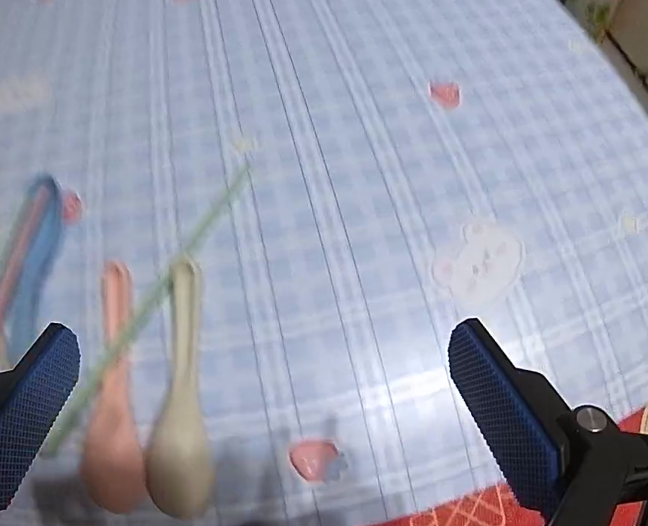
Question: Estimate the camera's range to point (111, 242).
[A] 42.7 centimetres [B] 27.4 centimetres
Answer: B

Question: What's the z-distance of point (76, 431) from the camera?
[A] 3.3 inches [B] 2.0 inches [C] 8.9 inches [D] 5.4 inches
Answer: C

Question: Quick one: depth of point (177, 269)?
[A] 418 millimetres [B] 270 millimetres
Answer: B

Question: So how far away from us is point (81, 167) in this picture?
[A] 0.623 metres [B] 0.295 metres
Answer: B

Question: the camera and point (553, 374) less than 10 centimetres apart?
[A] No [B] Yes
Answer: A

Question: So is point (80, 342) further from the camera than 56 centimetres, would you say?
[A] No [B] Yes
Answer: A

